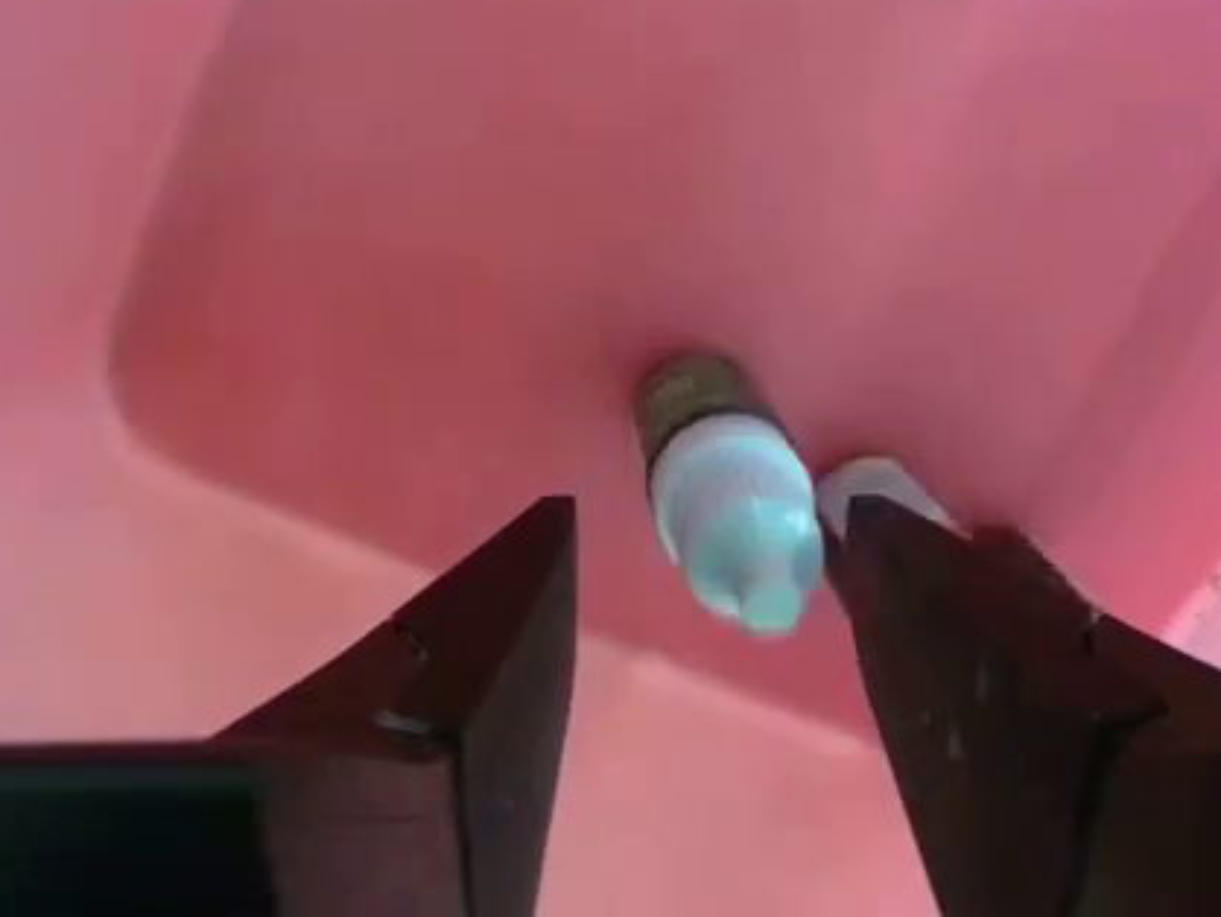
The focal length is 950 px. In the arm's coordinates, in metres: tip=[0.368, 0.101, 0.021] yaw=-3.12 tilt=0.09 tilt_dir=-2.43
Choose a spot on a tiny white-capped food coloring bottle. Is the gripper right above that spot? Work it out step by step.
Tiny white-capped food coloring bottle: pixel (731, 492)
Spot straight below the gripper: (735, 555)
Error right in the picture ≈ -0.002 m
Error up in the picture ≈ 0.011 m
Picture right, in the arm's axes = (cos(yaw), sin(yaw)) = (cos(-3.12), sin(-3.12)) = (-1.000, -0.022)
Picture up, in the arm's axes = (-sin(yaw), cos(yaw)) = (0.022, -1.000)
Move = error right × picture right + error up × picture up = -0.002 × (-1.000, -0.022) + 0.011 × (0.022, -1.000) = (0.002, -0.011) m
Goal = tip + move = (0.368, 0.101) + (0.002, -0.011) = (0.370, 0.090) m
Length of the move = √(0.002² + (-0.011)²) = 0.011 m
Lined up (within 0.02 m)? 0.011 < 0.02, so yes
